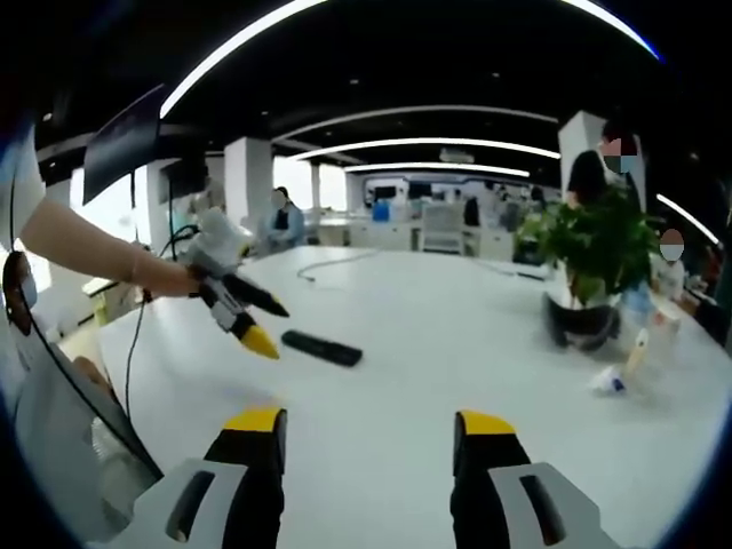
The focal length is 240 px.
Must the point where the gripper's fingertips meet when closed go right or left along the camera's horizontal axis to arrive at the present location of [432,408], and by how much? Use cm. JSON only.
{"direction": "right", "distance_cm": 6.5}

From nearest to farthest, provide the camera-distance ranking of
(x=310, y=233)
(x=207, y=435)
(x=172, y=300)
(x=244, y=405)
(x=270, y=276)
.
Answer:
(x=207, y=435)
(x=244, y=405)
(x=172, y=300)
(x=270, y=276)
(x=310, y=233)

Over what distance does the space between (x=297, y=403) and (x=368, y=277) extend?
52.6 cm

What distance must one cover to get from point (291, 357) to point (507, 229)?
3173 mm

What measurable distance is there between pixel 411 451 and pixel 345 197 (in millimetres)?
5851

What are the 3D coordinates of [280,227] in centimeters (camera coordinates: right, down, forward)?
(-98.0, -75.9, 251.4)

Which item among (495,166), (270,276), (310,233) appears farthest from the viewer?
(495,166)

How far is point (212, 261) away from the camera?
250 millimetres

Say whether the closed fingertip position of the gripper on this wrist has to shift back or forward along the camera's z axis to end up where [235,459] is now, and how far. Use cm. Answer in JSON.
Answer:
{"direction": "back", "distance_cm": 6.9}

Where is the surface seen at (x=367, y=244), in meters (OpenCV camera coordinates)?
(-0.010, -0.616, 2.907)

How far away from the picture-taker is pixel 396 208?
3.31 m

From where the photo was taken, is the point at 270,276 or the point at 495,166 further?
the point at 495,166

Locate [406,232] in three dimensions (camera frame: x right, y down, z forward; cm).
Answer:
(43.1, -70.4, 266.6)

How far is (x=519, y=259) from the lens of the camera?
2432 mm

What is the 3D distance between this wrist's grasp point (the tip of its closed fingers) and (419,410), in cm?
16.0

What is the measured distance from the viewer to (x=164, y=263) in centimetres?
22.2

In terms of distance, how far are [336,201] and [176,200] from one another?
175.27 inches

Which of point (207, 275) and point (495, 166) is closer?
point (207, 275)

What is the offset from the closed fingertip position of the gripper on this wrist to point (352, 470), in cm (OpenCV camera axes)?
(-2.6, 11.0, 5.7)

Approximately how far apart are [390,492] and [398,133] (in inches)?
199.49

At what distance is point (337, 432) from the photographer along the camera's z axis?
230mm

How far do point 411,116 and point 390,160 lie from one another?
2068 millimetres

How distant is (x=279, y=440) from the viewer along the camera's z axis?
8.3cm

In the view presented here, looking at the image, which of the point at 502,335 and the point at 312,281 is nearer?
the point at 502,335

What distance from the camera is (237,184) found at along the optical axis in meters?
3.34

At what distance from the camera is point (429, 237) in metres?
2.53

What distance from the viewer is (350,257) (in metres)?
1.04
